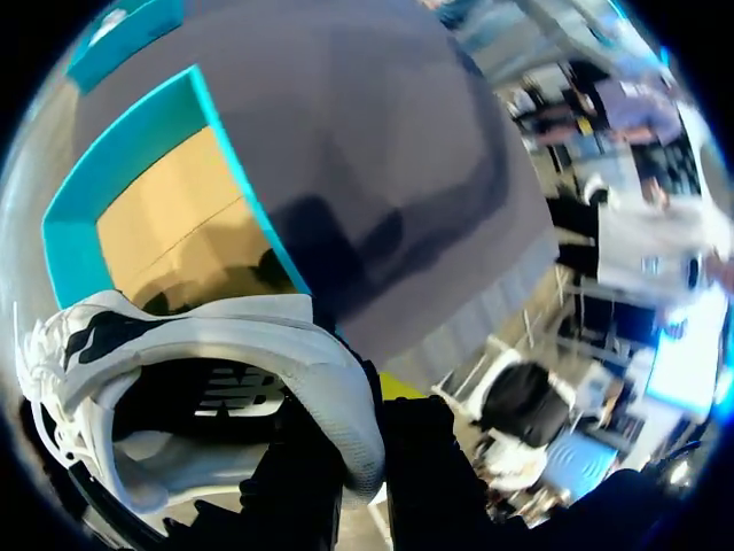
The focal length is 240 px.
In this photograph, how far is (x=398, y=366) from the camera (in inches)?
15.92

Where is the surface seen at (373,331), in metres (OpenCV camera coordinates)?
(0.013, 0.080, 0.381)

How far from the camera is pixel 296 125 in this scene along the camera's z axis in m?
0.31

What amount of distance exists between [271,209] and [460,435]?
2.07m

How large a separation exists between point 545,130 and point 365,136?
7.272ft

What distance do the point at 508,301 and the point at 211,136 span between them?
2.153 ft

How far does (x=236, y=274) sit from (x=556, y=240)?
31.32 inches

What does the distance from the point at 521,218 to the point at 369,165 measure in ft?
1.27

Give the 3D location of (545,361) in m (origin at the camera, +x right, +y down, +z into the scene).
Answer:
(1.856, 0.824, 1.894)

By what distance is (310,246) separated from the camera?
33.7cm

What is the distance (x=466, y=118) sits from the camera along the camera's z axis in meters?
0.40

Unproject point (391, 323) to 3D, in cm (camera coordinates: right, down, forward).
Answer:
(4.3, 6.9, 39.0)

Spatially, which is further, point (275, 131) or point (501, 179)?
point (501, 179)

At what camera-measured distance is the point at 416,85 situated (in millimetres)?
361

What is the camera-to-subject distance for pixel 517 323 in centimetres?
161.9

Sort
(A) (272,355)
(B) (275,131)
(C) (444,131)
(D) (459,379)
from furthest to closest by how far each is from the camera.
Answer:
1. (D) (459,379)
2. (C) (444,131)
3. (B) (275,131)
4. (A) (272,355)

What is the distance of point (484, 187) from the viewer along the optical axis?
1.411 feet

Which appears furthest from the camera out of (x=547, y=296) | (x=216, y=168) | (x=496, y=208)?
(x=547, y=296)

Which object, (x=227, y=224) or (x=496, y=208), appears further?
(x=496, y=208)

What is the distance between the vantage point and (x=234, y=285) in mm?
304

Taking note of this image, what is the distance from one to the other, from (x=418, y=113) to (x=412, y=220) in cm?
21.8

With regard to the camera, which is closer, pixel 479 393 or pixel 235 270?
pixel 235 270

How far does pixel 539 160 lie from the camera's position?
1.59m
